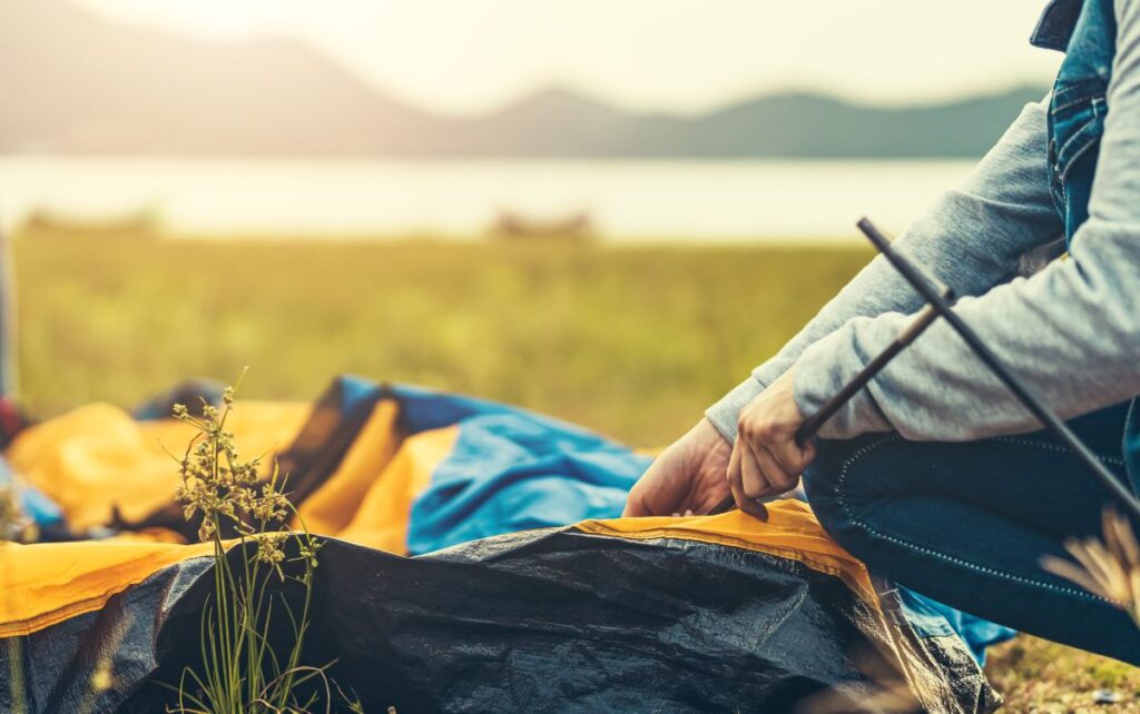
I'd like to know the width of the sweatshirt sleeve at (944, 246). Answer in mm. 121 millimeters wide.
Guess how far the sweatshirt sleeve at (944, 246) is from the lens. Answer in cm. 146.6 centimeters.
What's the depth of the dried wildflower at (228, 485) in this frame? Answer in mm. Roughly 1330 millimeters.
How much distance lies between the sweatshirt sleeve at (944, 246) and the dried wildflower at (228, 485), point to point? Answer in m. approx 0.631 meters
